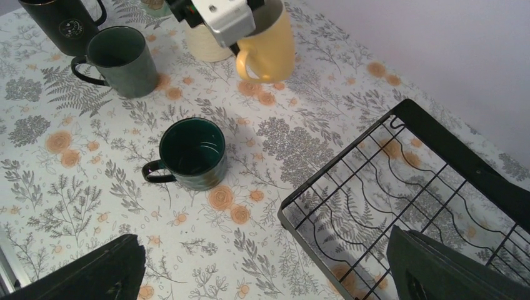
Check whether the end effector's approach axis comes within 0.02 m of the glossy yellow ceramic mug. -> no
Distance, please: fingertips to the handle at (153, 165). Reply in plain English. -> Distance from the fingertips to the handle at (153, 165): 0.305 m.
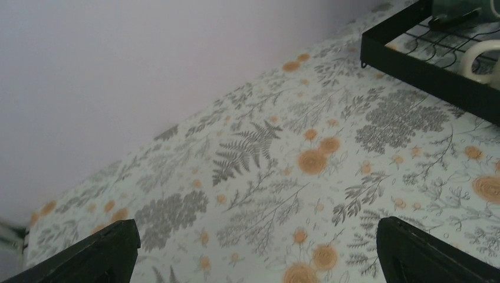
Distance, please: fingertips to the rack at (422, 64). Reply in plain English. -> Distance from the fingertips to the rack: 0.408 m.
